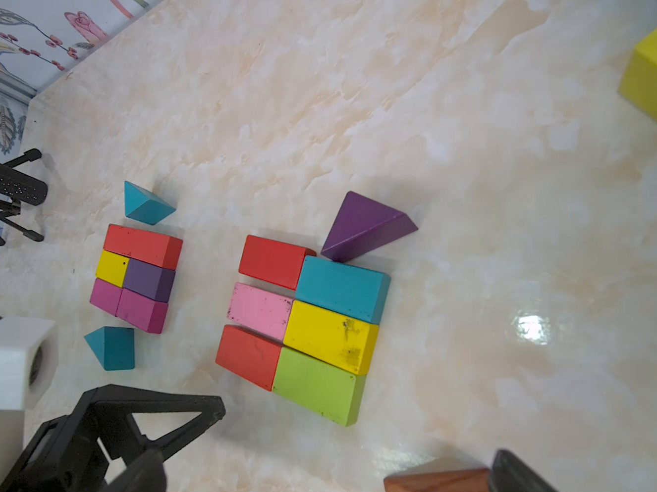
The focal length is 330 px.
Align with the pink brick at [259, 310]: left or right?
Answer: Left
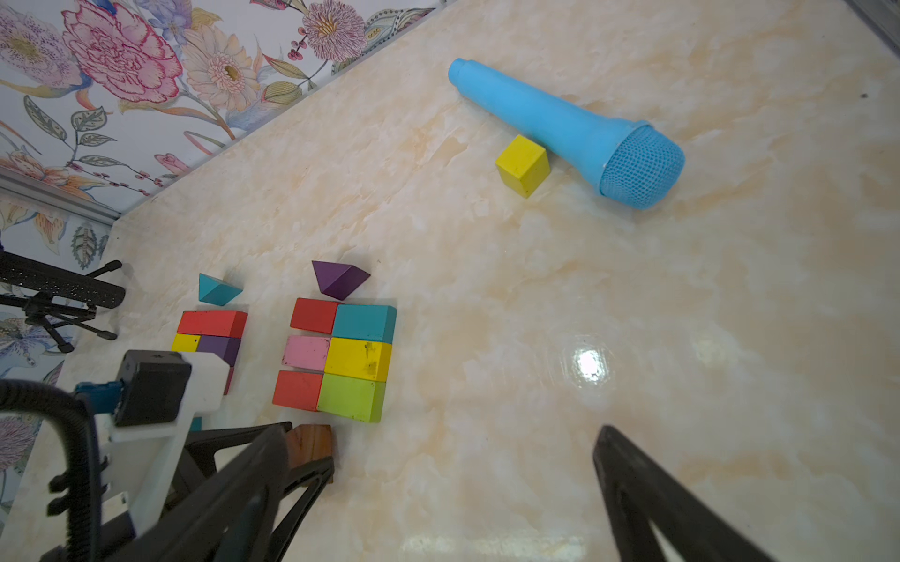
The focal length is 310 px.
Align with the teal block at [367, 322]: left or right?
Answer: Left
